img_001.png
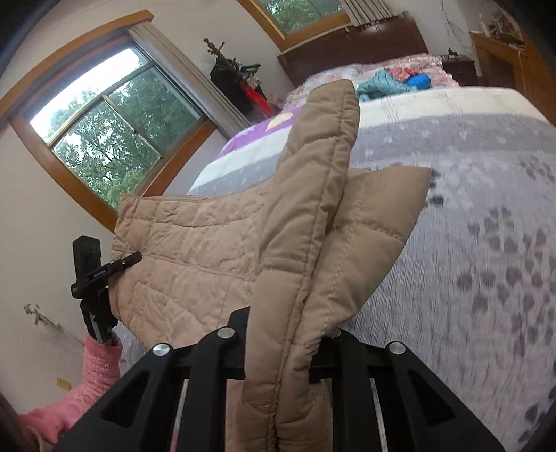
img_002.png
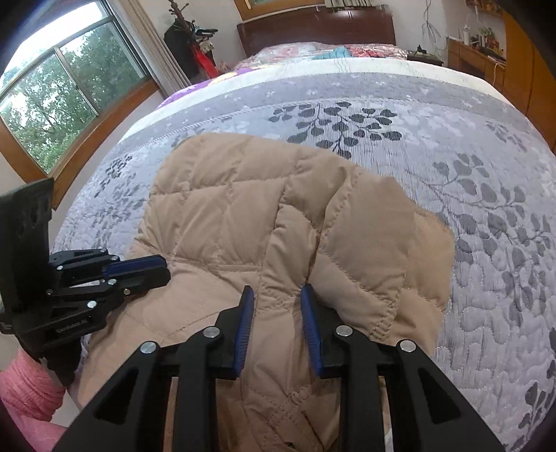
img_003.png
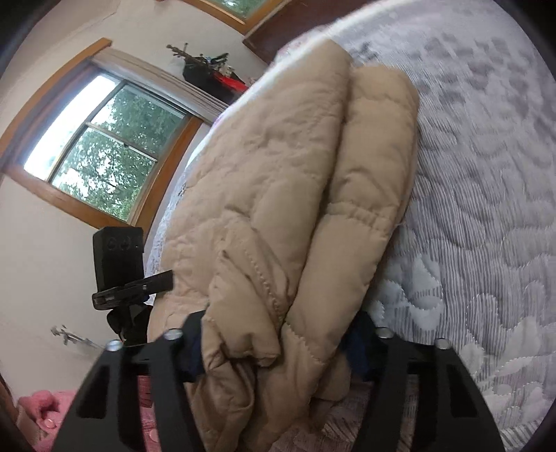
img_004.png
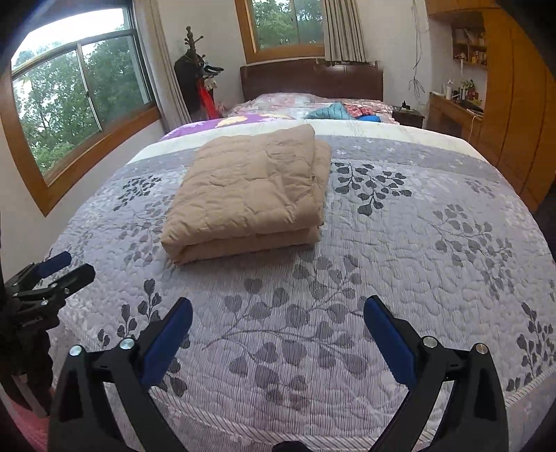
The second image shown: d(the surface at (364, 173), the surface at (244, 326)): 102mm
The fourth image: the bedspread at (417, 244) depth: 262mm
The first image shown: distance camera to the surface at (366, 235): 78mm
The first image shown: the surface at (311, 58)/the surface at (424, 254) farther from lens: the surface at (311, 58)
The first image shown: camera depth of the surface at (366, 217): 80mm
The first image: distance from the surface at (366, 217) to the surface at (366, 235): 8mm
